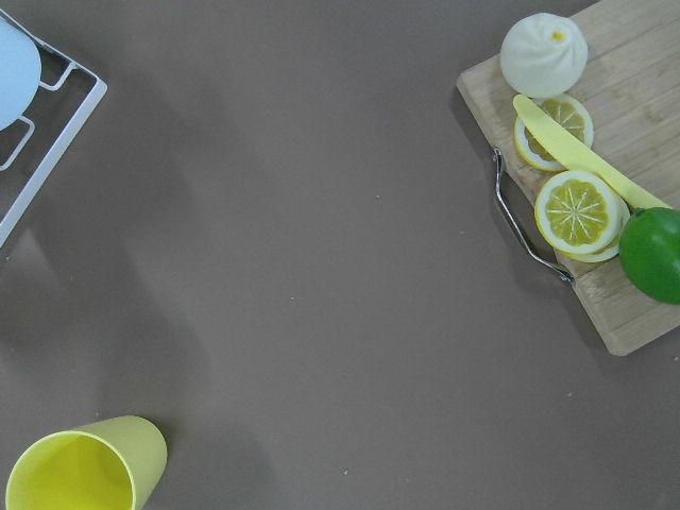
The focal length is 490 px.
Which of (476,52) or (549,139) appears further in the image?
(476,52)

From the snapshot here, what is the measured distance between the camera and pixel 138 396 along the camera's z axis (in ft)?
1.22

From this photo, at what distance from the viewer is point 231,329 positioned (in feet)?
1.23

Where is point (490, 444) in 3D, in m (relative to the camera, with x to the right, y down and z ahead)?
(0.111, 0.138, 0.365)

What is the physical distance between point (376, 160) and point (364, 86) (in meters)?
0.06

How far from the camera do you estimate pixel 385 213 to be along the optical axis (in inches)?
14.96

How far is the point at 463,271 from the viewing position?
0.38 m

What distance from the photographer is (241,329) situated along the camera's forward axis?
1.228ft

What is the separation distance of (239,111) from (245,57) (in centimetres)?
4.3

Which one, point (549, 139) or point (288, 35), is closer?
point (549, 139)

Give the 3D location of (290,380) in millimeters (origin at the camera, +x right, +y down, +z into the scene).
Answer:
(-37, 92, 371)

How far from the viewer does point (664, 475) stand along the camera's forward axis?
36.2 centimetres

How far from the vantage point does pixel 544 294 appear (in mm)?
374

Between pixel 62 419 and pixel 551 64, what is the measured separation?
1.430 ft

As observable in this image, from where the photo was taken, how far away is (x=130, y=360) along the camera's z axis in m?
0.37

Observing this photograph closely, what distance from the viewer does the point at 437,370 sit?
370 mm

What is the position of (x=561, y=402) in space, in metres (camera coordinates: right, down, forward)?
(0.164, 0.107, 0.367)

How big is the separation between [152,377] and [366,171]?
225mm

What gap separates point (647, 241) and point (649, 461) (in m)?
0.17

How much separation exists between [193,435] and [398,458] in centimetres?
15.3

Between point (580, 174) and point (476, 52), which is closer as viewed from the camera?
point (580, 174)
